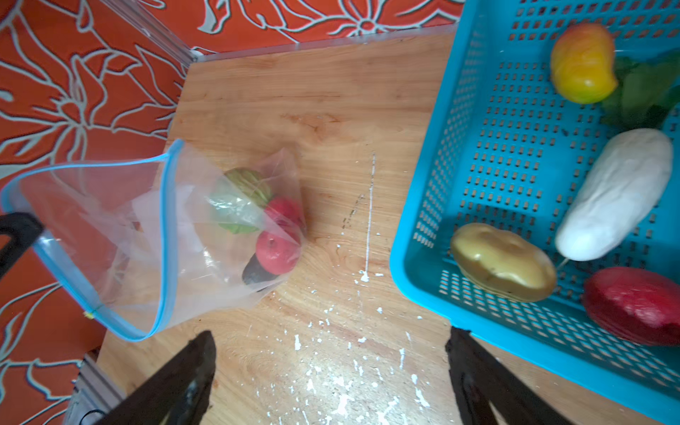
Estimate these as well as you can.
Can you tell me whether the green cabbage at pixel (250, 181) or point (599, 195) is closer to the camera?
point (599, 195)
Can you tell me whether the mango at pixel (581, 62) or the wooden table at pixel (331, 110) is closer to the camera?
mango
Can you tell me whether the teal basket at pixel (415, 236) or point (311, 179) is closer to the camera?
teal basket at pixel (415, 236)
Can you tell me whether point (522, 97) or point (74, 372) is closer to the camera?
point (522, 97)
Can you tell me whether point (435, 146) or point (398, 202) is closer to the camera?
point (435, 146)
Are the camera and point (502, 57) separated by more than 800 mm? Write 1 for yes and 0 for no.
0
